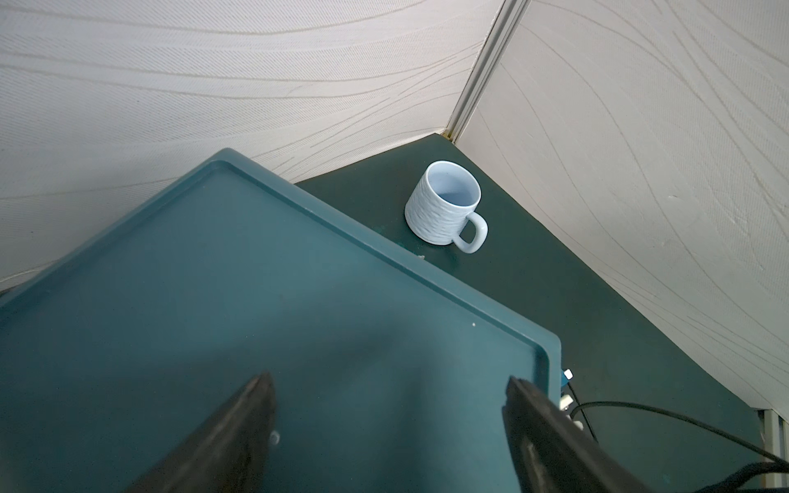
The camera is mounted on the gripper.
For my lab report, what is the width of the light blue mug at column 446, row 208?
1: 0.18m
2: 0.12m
2
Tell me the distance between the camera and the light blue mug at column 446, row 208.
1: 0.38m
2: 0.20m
1
